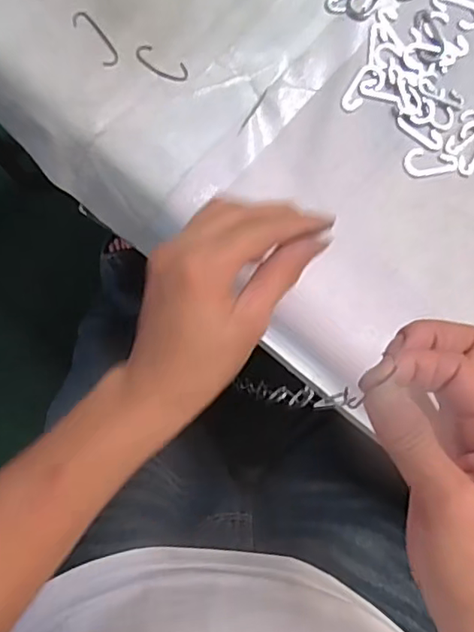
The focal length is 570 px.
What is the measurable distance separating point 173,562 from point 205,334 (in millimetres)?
178

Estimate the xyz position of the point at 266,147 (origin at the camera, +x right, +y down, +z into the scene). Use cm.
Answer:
(1.9, -11.0, 38.3)

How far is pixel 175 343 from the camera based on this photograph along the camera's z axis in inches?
10.60

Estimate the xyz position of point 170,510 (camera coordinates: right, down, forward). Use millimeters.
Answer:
(-50, 144, 418)

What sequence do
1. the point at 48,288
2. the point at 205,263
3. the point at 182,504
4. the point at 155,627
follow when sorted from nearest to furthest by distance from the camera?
the point at 205,263
the point at 155,627
the point at 182,504
the point at 48,288

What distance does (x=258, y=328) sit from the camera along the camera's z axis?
0.28m

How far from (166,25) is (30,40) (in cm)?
8.7

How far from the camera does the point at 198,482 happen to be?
0.46 metres

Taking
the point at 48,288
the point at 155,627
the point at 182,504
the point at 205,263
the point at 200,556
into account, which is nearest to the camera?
the point at 205,263

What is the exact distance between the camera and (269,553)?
387 millimetres

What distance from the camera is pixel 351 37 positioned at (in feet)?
1.31

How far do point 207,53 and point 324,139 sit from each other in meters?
0.10

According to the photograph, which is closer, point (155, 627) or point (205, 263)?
point (205, 263)

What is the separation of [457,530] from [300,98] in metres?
0.29

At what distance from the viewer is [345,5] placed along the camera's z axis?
40.2cm

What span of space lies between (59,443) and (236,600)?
151 mm

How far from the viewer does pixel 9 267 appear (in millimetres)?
1082

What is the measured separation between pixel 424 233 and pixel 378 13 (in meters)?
0.15

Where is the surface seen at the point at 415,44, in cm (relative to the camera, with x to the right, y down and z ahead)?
(12.1, -18.4, 40.3)

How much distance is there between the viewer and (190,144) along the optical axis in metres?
0.38

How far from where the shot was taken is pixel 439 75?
1.323ft

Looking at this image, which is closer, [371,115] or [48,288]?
[371,115]

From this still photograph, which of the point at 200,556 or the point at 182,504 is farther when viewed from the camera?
the point at 182,504
